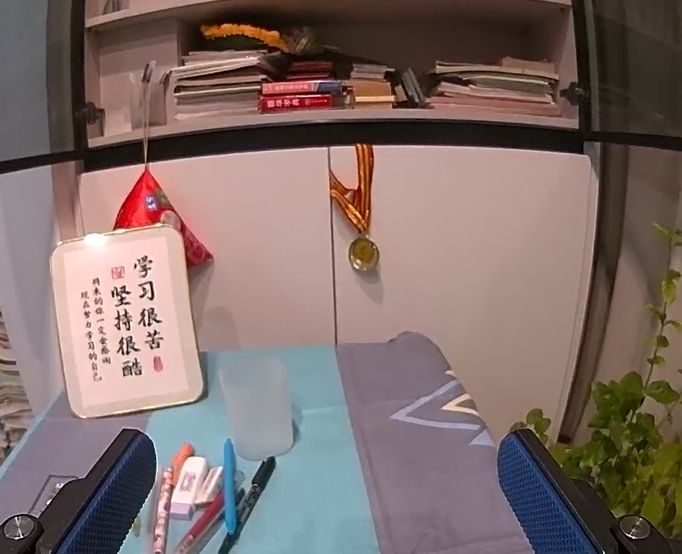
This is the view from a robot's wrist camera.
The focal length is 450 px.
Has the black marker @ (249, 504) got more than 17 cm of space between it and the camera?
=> yes
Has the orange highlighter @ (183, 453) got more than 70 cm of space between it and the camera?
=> no
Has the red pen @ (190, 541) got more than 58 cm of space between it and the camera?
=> no
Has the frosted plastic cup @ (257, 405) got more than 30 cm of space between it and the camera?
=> yes
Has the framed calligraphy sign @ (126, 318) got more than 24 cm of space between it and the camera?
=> yes
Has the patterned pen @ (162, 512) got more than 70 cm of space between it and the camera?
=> no
